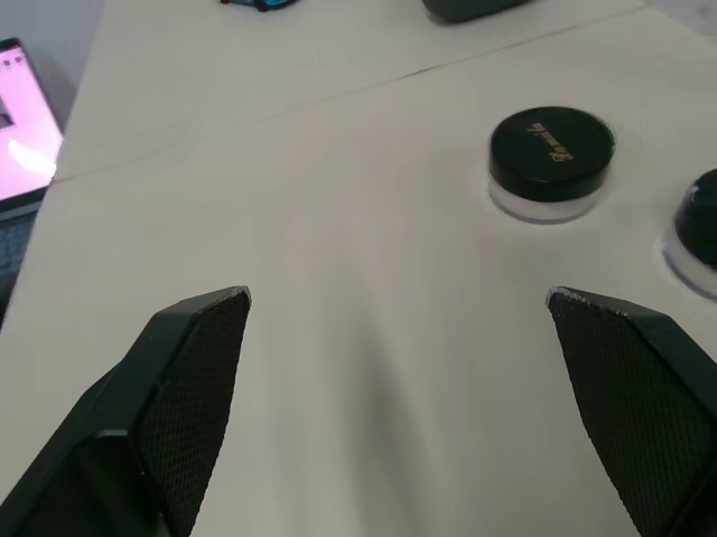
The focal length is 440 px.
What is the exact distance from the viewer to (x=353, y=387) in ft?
0.544

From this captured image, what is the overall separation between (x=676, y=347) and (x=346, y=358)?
0.123m

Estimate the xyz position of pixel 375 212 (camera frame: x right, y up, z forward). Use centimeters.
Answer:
(1.1, 2.6, 22.5)

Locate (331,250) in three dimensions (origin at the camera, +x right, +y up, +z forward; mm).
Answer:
(-12, 6, 214)

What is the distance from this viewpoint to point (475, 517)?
121 mm

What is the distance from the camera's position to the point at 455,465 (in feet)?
0.448

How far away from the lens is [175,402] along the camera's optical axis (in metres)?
0.063

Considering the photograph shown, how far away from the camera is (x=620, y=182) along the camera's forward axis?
0.669ft

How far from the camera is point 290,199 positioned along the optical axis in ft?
0.809

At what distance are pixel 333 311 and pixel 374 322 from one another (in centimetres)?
2.0

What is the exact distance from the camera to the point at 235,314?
0.092 metres

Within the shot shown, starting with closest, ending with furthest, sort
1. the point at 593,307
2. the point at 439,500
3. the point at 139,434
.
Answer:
the point at 139,434 → the point at 593,307 → the point at 439,500

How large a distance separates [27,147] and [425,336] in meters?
0.774

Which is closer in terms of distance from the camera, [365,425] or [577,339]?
[577,339]

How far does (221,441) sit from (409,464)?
83 millimetres

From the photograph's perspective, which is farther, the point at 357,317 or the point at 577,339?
the point at 357,317

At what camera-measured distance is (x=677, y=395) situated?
0.061 metres

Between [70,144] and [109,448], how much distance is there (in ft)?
1.246

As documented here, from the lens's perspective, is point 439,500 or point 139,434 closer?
point 139,434

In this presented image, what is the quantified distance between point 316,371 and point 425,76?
223 millimetres

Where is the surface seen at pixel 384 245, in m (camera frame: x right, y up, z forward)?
(0.014, 0.008, 0.209)

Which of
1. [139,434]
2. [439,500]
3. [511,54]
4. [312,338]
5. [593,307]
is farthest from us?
[511,54]

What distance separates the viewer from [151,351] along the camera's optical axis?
6.6 centimetres
